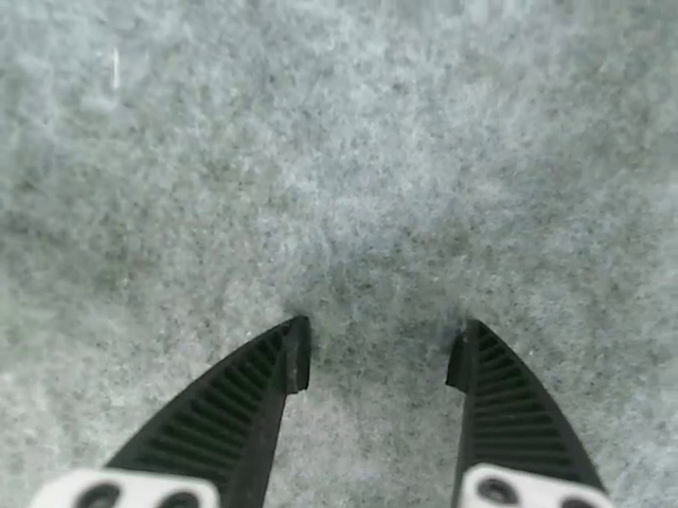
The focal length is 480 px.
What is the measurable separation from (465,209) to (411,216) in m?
0.01

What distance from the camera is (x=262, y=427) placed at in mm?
89

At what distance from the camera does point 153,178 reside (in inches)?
4.23

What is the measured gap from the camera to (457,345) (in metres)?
0.12

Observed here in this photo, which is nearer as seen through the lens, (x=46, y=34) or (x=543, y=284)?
(x=46, y=34)

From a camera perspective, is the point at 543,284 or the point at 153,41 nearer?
the point at 153,41

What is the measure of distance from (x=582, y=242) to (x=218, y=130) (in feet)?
0.30

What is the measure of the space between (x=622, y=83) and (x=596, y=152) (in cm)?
1.6

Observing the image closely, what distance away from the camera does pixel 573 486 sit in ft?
0.24

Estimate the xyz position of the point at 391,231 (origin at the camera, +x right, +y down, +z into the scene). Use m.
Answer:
(0.010, -0.006, 0.115)

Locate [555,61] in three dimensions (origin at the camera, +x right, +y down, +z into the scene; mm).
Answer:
(46, -44, 108)

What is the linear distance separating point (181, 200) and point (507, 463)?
0.09 m

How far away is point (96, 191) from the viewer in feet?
0.35

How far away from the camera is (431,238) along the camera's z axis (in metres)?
0.12

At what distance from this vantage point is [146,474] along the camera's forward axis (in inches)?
2.91

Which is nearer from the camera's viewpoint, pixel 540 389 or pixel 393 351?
pixel 540 389

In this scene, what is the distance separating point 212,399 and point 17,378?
0.06 metres

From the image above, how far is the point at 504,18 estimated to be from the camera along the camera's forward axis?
0.10 metres

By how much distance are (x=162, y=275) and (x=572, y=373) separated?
4.26 inches

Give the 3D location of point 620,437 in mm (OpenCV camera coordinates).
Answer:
(76, 51, 134)

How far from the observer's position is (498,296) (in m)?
0.12
